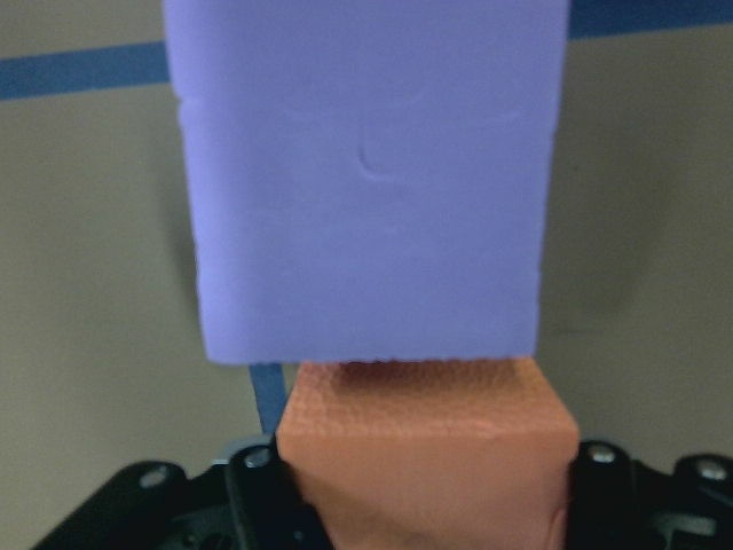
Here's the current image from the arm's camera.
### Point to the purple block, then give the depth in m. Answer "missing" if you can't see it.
column 367, row 173, 0.08m

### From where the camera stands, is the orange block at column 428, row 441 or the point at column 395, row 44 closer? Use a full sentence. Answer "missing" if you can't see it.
Out of the orange block at column 428, row 441 and the point at column 395, row 44, closest to the camera is the point at column 395, row 44.

